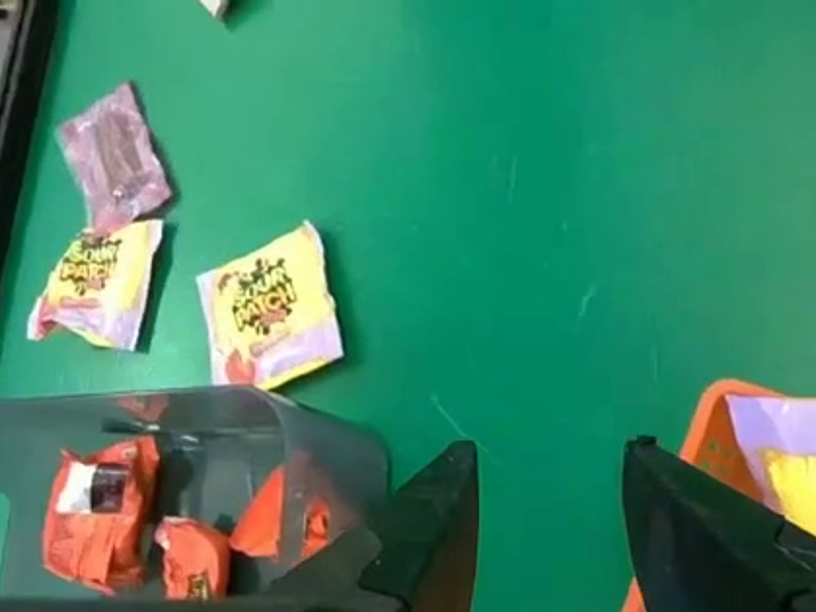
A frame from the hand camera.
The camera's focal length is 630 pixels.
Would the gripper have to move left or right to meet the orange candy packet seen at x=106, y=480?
left
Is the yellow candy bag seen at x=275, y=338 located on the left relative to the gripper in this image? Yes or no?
yes
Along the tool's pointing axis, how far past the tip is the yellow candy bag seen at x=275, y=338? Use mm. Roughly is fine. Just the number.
209
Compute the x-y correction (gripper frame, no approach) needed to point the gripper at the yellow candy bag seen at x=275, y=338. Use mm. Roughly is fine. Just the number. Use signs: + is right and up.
(-123, -45)
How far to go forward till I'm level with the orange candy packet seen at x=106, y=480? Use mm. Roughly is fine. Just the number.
180
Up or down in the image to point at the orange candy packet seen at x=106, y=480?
down
